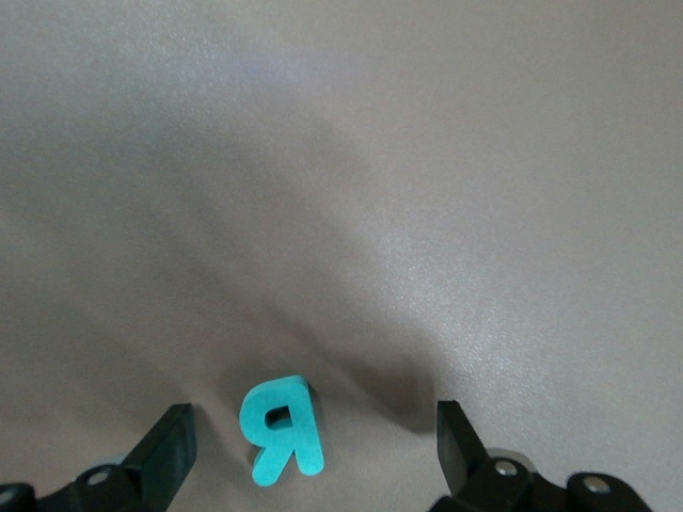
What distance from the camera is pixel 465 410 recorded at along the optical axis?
155 mm

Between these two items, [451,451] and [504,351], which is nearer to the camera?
[451,451]

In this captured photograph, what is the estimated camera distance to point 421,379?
153mm

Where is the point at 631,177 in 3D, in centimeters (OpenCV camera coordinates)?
(10.9, -3.0, 15.5)

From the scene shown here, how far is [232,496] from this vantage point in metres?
0.15

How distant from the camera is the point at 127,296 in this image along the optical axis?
0.14 meters

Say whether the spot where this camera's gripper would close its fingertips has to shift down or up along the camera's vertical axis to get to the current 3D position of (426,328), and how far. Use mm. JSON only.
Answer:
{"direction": "up", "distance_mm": 34}

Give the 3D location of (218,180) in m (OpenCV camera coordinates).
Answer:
(-0.044, -0.027, 0.145)

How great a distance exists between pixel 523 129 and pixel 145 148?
13.5cm

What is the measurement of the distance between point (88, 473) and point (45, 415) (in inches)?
2.32

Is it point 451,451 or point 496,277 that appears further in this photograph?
point 496,277

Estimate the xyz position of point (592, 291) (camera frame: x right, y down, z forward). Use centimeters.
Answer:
(9.5, 1.3, 15.6)

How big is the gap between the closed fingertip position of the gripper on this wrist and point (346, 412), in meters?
0.02

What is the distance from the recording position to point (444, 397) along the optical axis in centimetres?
15.4

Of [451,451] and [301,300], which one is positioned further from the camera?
[301,300]

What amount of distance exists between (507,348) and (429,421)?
40mm

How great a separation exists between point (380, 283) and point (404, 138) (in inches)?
2.09

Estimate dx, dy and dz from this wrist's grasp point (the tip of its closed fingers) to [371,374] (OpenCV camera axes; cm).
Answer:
(2.1, -1.7, -1.2)

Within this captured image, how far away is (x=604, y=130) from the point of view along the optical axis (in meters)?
0.15

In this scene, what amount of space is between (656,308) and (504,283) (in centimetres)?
6.3

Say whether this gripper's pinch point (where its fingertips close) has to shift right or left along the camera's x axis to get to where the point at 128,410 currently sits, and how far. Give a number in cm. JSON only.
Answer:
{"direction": "left", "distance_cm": 6.6}

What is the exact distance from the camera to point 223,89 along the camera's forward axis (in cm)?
14.3

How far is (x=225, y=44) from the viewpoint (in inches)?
5.61

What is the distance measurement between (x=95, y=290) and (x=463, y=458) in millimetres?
132

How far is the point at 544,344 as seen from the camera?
6.14 inches
